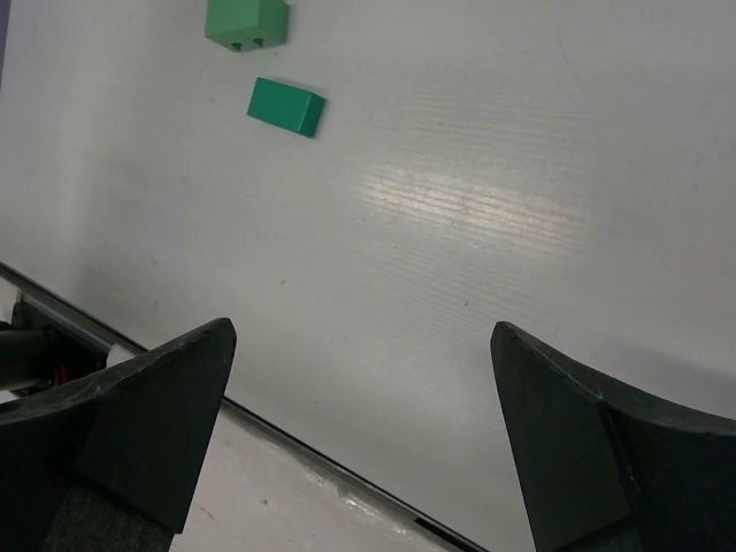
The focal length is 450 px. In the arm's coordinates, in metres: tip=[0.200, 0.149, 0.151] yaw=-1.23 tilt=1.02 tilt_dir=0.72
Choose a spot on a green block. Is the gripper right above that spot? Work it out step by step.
Green block: pixel (280, 104)
Where the gripper would land: (491, 314)
Gap right in the picture: about -0.148 m
Gap up in the picture: about 0.150 m
Picture right, in the arm's axes = (cos(yaw), sin(yaw)) = (cos(-1.23), sin(-1.23)) = (0.334, -0.942)
Picture up, in the arm's axes = (-sin(yaw), cos(yaw)) = (0.942, 0.334)
Move = gap right * picture right + gap up * picture up = -0.148 * (0.334, -0.942) + 0.150 * (0.942, 0.334) = (0.092, 0.190) m
New position = tip + move = (0.200, 0.149) + (0.092, 0.190) = (0.292, 0.339) m
Distance to move = sqrt(0.092^2 + 0.190^2) = 0.211 m
Lined up (within 0.02 m)? 0.211 >= 0.02, so no
